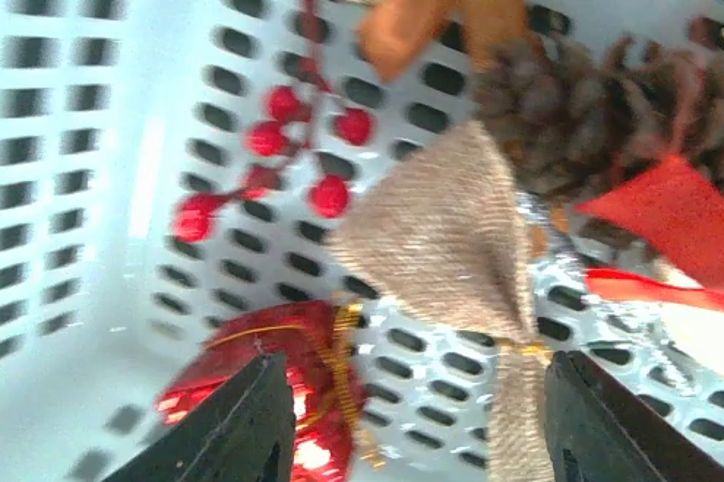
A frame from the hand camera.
Prompt: Seen by the camera, which item is not farther right, the pine cone at pixel (x=607, y=117) or the red ribbon at pixel (x=717, y=247)?
Response: The pine cone

Prompt: From the wrist camera's view, if the gripper slides right, is it moving toward or away from the red ribbon at pixel (x=717, y=247)?
Response: Toward

Prompt: If some code reports x(the burlap bow at pixel (x=454, y=231)) > x(the pine cone at pixel (x=607, y=117)) for this photo, which way across the image, left or right, does its x-axis run?
Response: Left

Prompt: If a pointer landed on the red berry sprig at pixel (x=266, y=139) when it was meant for the burlap bow at pixel (x=454, y=231), which direction would correct it, left or right?
Response: Right

